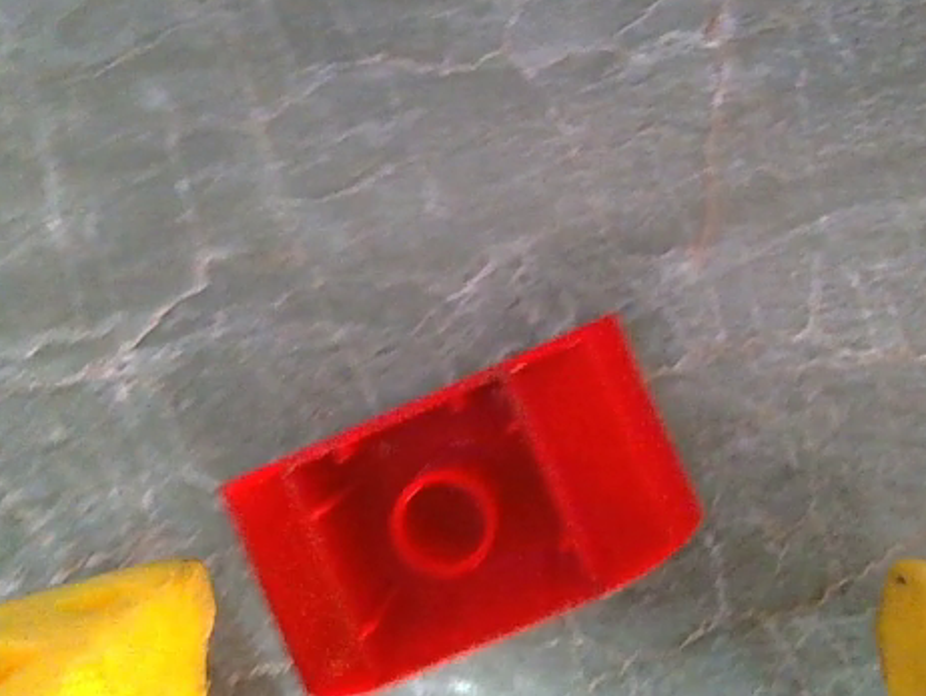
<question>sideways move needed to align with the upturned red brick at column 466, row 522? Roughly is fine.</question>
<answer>1 centimeter to the left</answer>
